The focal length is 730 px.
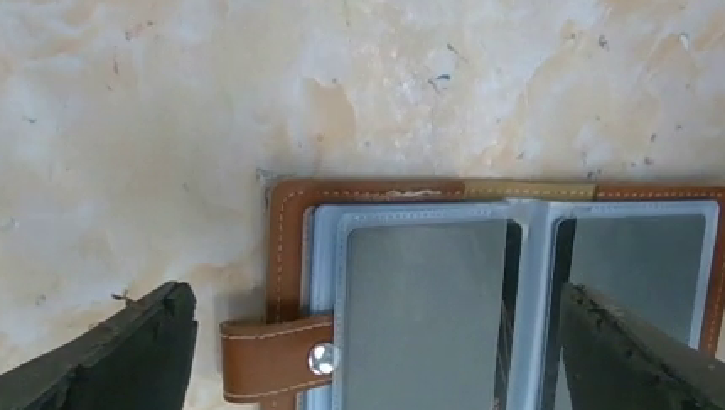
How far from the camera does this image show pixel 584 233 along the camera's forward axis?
0.222 metres

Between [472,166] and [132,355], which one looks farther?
[472,166]

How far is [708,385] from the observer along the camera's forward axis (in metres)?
0.091

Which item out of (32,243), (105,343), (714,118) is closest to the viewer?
(105,343)

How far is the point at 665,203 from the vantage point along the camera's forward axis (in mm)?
228

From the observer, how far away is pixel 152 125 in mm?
193

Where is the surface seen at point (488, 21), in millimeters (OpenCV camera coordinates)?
(37, -53, 211)

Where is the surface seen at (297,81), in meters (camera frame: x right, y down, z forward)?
(-0.018, -0.034, 0.201)

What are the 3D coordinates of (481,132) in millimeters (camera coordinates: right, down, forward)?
(36, -22, 218)

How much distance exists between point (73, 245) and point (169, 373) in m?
0.080

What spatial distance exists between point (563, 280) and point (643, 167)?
0.159 feet

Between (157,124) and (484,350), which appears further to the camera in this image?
(484,350)

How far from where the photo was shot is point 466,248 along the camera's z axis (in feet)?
0.690

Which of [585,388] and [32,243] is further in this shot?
[32,243]

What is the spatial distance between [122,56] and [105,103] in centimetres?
1.3

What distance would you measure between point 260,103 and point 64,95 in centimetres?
5.0

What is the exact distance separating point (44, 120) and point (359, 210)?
84 mm

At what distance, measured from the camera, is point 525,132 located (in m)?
0.222

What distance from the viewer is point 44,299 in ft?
0.638

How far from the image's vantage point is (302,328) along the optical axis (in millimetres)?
200

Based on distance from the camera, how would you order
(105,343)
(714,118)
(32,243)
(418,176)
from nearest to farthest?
1. (105,343)
2. (32,243)
3. (418,176)
4. (714,118)

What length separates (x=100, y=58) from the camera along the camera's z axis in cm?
18.6

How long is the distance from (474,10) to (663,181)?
8.8cm
